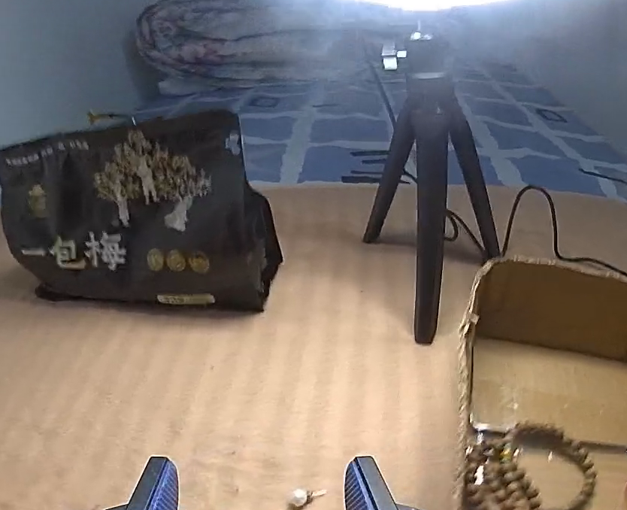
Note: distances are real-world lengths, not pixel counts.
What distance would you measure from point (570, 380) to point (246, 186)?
0.245m

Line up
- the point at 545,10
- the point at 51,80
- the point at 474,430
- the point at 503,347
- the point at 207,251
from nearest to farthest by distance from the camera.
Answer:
the point at 474,430 → the point at 503,347 → the point at 207,251 → the point at 51,80 → the point at 545,10

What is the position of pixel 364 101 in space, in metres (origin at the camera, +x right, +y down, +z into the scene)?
(0.102, -0.300, 0.865)

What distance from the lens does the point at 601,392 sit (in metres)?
0.247

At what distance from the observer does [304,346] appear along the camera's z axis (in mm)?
308

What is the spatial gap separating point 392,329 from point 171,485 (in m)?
0.239

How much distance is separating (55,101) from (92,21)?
240 millimetres

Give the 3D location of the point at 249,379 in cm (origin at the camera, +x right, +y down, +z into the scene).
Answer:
(-4.1, 7.9, 28.5)

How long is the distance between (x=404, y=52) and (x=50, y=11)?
2.553ft

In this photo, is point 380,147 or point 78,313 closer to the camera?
point 78,313

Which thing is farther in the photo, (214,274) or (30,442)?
(214,274)

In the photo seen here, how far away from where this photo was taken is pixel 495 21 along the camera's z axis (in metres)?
1.283

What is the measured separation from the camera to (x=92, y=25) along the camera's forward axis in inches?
33.43

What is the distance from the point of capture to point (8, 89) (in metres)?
0.624

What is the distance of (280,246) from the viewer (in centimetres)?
38.3

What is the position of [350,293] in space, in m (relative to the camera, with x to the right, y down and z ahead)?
(0.029, 0.029, 0.355)

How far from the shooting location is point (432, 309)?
311 mm

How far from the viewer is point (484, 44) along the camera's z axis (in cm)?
133.1

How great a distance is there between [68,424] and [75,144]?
8.04 inches

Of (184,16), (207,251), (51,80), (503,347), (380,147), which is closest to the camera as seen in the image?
(503,347)

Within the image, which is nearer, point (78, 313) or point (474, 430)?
point (474, 430)

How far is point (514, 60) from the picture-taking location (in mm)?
1343
